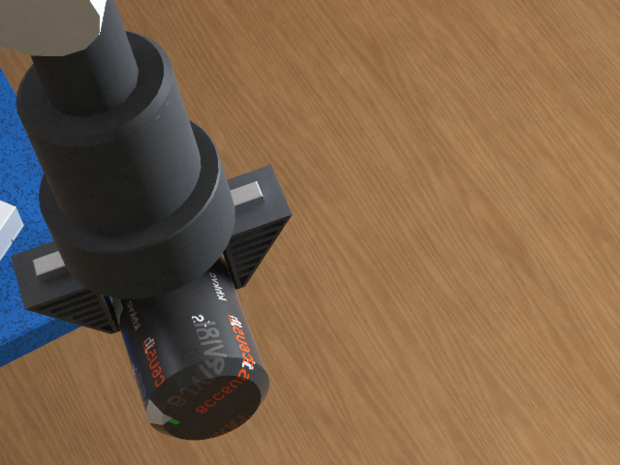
Distance, the point at (256, 255) to the point at (14, 238)? I need it in inches.

Close to 16.1 inches.

Please give distance of the point at (210, 370) from the point at (107, 99). I need it in inches.

Somewhere around 5.7 inches.

the depth at the point at (14, 238)? I need it in inches.

The camera is 44.6 inches from the point at (14, 238).

How much distance separates the camera from the point at (210, 370)? I need it in inches.

The depth is 28.7 inches.

